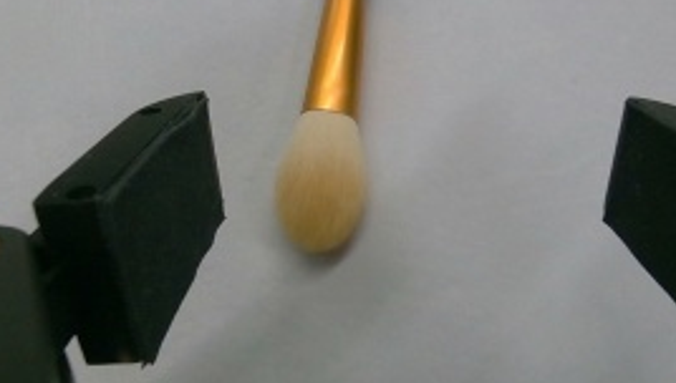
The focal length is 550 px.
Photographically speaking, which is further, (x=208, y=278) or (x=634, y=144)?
(x=208, y=278)

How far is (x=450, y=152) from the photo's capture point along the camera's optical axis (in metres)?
0.155

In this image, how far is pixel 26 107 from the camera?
16.7 centimetres

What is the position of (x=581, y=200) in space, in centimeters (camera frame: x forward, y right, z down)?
(14.8, 6.8, 0.2)

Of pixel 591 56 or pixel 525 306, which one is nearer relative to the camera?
pixel 525 306

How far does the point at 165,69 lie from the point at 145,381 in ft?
0.294

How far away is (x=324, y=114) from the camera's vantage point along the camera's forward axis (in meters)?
0.148

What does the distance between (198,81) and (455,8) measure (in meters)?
0.085

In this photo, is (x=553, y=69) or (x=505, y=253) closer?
(x=505, y=253)

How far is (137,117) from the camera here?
0.318ft

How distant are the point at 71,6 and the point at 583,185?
16.7 cm

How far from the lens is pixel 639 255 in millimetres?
96

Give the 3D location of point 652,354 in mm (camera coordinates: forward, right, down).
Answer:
(131, 79, 41)

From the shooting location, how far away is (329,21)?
0.529ft

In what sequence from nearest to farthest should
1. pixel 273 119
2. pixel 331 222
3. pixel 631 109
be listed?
pixel 631 109, pixel 331 222, pixel 273 119

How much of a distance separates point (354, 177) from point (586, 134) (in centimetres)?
7.2

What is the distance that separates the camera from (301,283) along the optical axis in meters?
0.143

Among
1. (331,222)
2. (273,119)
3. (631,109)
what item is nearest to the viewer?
(631,109)

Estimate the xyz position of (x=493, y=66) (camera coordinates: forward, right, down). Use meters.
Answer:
(0.166, 0.048, -0.039)

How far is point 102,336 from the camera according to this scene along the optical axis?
8.0 cm

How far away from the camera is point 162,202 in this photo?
3.42 inches

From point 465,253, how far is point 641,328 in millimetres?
48
